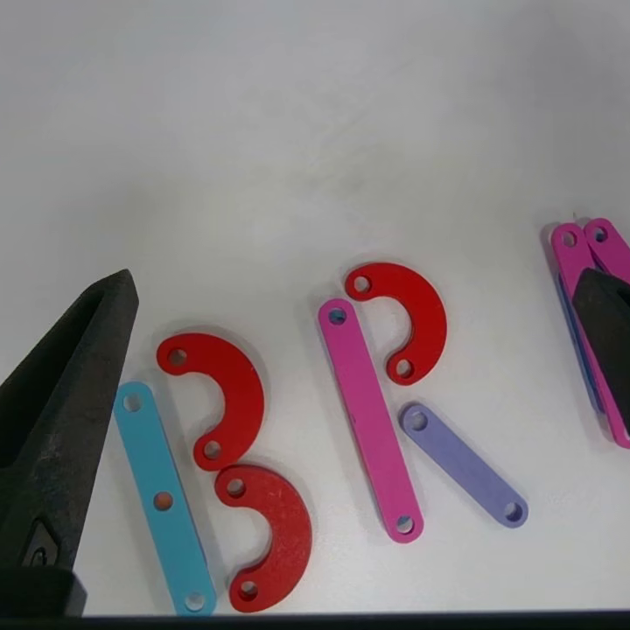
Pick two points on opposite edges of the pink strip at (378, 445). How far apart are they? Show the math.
Physical size ≈ 13.2 cm
Opposite edges: (331, 299), (409, 542)
Size in pixels = √((409 - 331)² + (542 - 299)²) = 255 px
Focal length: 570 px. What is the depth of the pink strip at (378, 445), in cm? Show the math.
Distance = focal length · physical size / size in pixels = 570 · 13.2 / 255 = 29.5 cm
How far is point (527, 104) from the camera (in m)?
0.339
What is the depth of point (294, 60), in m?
0.325
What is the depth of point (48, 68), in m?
0.308
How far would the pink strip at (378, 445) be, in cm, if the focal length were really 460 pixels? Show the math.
Distance = focal length · physical size / size in pixels = 460 · 13.2 / 255 = 23.8 cm
